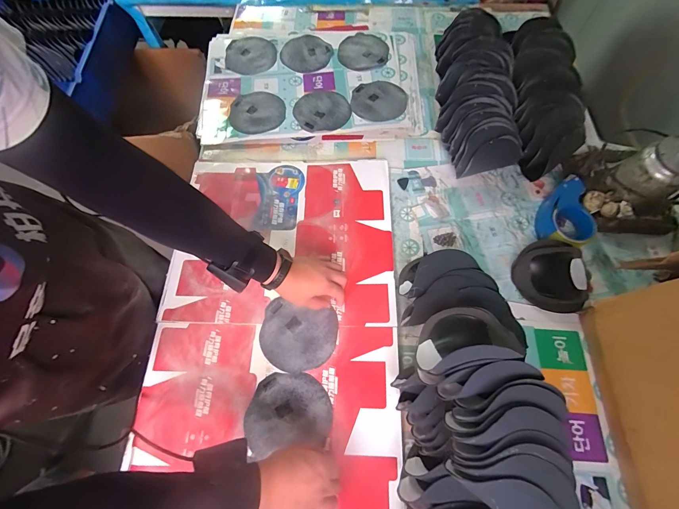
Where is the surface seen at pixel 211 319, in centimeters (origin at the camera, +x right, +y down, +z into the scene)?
(-25.2, 12.9, 61.0)

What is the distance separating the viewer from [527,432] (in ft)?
1.197

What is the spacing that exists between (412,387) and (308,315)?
0.761 feet

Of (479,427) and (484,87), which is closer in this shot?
(479,427)

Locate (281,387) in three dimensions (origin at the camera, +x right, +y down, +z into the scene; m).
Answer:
(-0.104, 0.241, 0.558)

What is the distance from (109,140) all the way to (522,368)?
1.842 feet

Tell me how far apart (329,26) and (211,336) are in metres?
1.007

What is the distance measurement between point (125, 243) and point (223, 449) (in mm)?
456

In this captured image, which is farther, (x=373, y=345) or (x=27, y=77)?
(x=373, y=345)

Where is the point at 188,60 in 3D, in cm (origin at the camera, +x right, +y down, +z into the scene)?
(-68.2, -88.1, 139.9)

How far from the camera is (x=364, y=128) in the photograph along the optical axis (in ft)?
2.612

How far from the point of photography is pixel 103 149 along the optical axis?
339mm

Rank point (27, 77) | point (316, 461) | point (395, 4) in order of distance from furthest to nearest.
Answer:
point (395, 4) → point (316, 461) → point (27, 77)

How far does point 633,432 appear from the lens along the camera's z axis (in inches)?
19.09

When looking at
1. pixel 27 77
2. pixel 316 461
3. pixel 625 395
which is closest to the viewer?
pixel 27 77

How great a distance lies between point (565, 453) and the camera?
36.7cm

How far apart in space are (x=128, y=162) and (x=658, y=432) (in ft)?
2.681

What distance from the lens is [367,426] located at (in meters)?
0.537

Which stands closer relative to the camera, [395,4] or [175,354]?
[175,354]

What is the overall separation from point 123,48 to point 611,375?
1942mm

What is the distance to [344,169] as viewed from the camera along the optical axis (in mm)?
743

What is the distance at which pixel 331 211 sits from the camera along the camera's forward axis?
69.9 cm

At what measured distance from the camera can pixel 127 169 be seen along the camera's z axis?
0.359m
